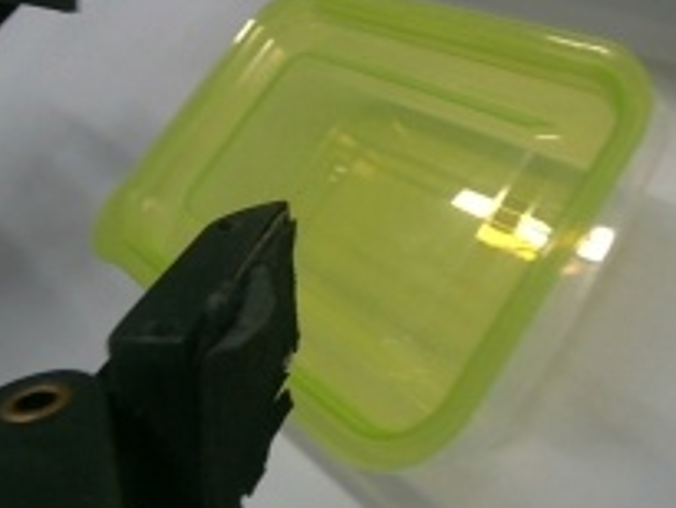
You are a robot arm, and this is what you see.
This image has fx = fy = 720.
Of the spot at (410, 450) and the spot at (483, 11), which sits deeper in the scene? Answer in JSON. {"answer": "spot at (483, 11)"}
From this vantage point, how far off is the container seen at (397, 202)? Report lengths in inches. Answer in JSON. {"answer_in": 9.4}
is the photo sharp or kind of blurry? it's a bit soft and blurry, with some bright glare from reflected light.
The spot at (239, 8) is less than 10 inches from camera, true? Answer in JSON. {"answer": false}
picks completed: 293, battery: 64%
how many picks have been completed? 293 picks
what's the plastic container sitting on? it's sitting on a plain whitish-grey surface.
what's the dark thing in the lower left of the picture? it looks like a black gripper finger with a ragged edge.
